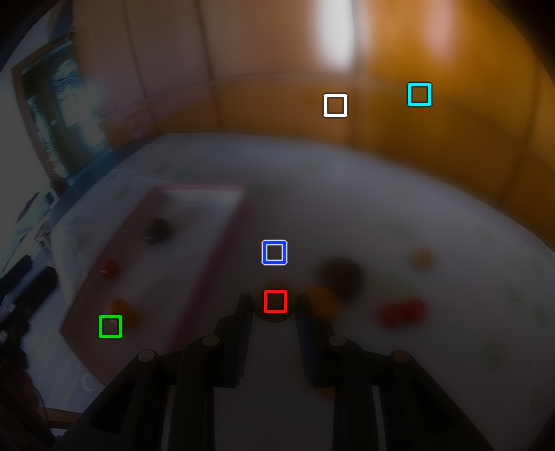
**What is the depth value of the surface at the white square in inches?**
roughly 15.5 inches

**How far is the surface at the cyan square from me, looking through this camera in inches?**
roughly 11.0 inches

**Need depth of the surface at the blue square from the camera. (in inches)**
roughly 9.9 inches

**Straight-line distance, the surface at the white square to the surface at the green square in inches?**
roughly 21.4 inches

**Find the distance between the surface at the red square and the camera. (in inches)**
roughly 4.1 inches

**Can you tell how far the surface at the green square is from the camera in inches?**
roughly 7.3 inches

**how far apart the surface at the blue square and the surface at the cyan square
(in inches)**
roughly 15.4 inches

